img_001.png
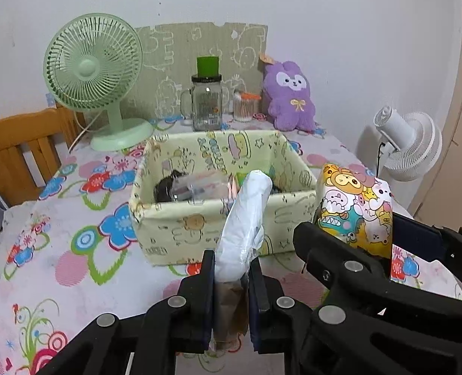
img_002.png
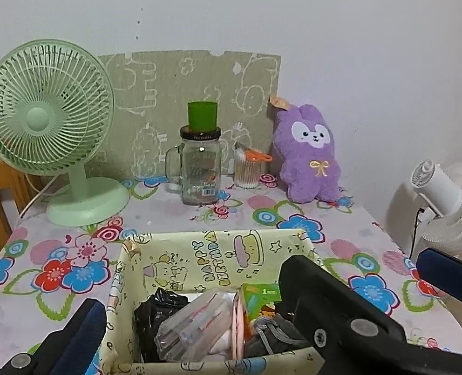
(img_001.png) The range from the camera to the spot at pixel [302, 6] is fifty-one centimetres.
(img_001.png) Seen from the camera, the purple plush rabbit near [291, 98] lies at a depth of fifty-six centimetres.
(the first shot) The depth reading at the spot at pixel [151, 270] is twenty-five centimetres.
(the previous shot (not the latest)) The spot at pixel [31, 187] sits sixty-four centimetres from the camera.
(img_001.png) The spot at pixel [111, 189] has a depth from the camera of thirty-seven centimetres.
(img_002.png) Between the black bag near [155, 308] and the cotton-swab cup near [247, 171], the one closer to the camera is the black bag.
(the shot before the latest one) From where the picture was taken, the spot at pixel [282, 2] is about fifty centimetres away.
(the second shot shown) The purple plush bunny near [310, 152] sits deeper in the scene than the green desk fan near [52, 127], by twenty-two centimetres.
